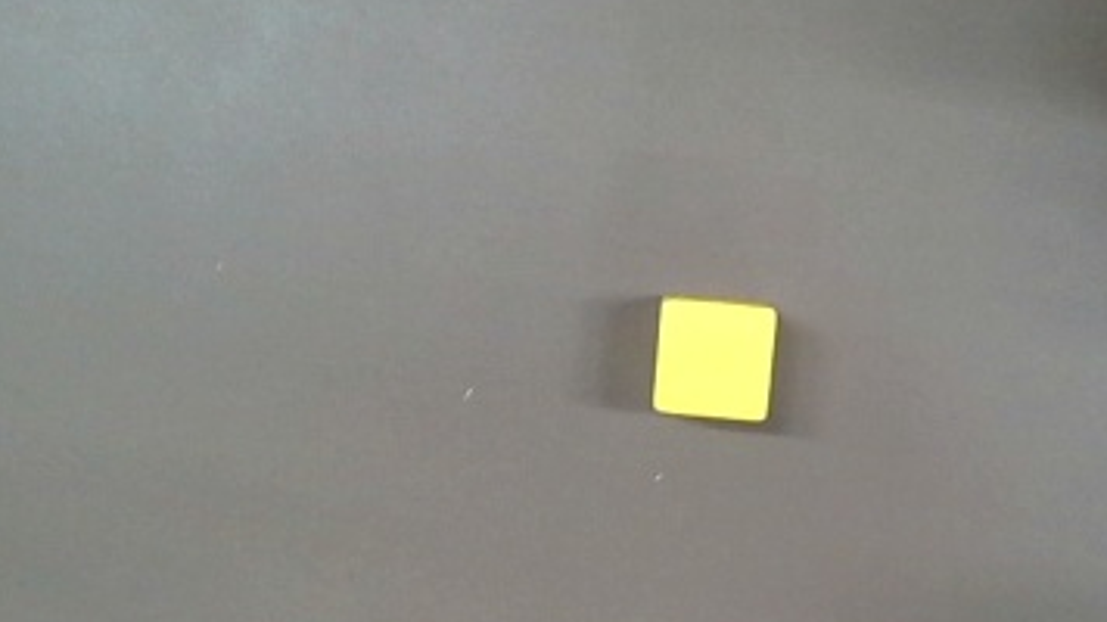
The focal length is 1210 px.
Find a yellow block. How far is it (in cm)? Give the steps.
Location: (713, 346)
Edges: (656, 354), (774, 365)
Apparent span = √((774 - 656)² + (365 - 354)²) = 119 px
Real span ≈ 5.1 cm
Depth = focal length · real span / apparent span = 1210 · 5.1 / 119 = 51.9 cm
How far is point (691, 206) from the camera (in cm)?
55.8
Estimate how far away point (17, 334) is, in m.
0.575
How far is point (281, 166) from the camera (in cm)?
55.9
